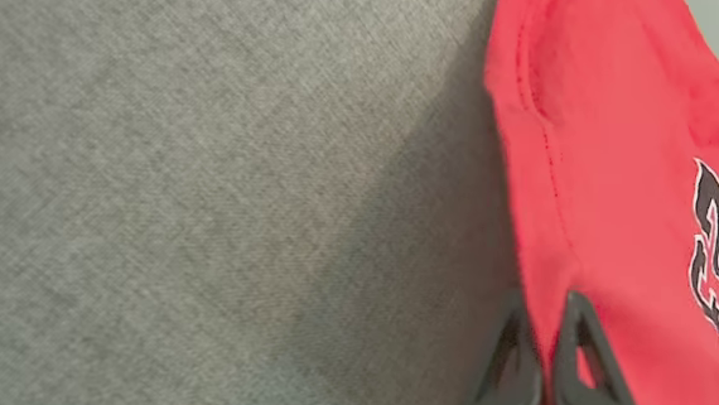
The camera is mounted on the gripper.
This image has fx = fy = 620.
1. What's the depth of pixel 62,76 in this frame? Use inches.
I'd say 5.3 in.
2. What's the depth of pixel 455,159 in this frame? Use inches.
I'd say 7.5 in.
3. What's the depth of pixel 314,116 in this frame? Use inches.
I'd say 6.5 in.
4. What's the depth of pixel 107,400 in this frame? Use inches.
I'd say 5.1 in.
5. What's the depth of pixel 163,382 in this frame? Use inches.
I'd say 5.3 in.
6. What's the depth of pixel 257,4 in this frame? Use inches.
I'd say 6.4 in.
